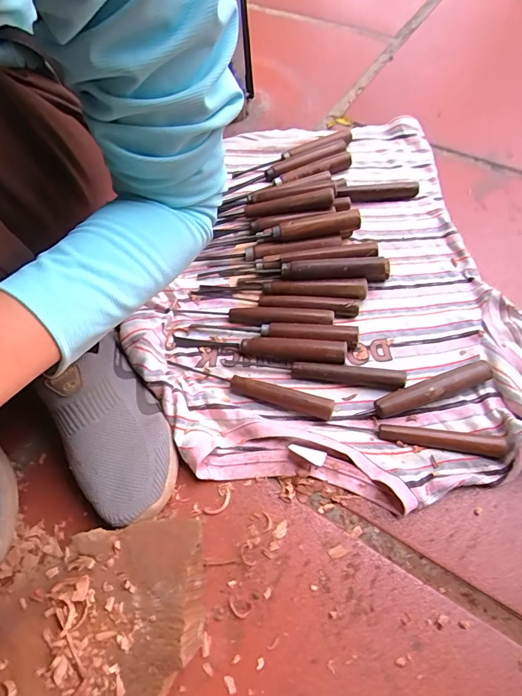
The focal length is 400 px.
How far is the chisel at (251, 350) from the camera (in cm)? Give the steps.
Opposite edges: (175, 342), (346, 353)
Actual size ≈ 17.2 cm
Size in the image = √((346 - 175)² + (353 - 342)²) = 171 px
Depth = focal length · actual size / size in the image = 400 · 17.2 / 171 = 40.2 cm
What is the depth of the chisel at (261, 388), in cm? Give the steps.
Opposite edges: (167, 363), (333, 411)
Actual size ≈ 16.8 cm
Size in the image = √((333 - 167)² + (411 - 363)²) = 173 px
Depth = focal length · actual size / size in the image = 400 · 16.8 / 173 = 38.8 cm
